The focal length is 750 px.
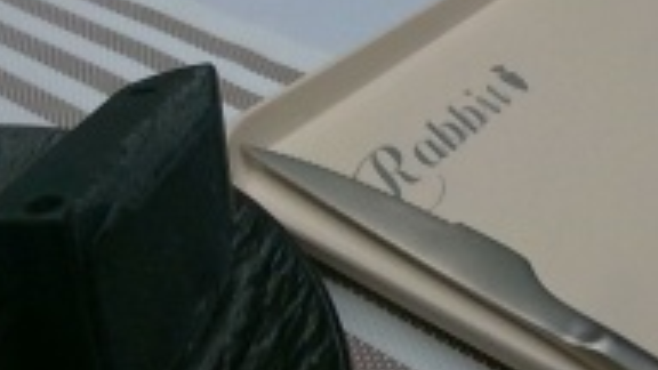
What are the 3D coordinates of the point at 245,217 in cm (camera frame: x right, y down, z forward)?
(-2.1, 0.8, 19.9)

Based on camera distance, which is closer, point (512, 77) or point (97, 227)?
point (97, 227)

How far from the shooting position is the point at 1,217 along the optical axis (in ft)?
0.24

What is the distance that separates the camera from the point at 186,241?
0.10 metres

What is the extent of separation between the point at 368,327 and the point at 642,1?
0.791 feet

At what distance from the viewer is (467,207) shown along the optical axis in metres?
0.23

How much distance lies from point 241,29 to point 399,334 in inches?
7.08

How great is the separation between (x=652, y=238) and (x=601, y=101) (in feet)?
0.26

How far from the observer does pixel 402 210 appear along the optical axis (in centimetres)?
22.8

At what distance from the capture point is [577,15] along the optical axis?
0.33 metres

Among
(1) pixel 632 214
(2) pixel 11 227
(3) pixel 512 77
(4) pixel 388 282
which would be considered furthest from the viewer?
(3) pixel 512 77

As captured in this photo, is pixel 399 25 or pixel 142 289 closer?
pixel 142 289

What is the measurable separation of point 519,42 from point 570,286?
0.14 meters

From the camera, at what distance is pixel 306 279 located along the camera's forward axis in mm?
178

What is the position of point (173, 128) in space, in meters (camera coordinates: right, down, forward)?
(-0.018, -0.007, 0.092)

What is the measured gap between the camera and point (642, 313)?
19.0 cm

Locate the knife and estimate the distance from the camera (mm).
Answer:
(539, 296), 197 mm

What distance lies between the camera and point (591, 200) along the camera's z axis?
22.8cm
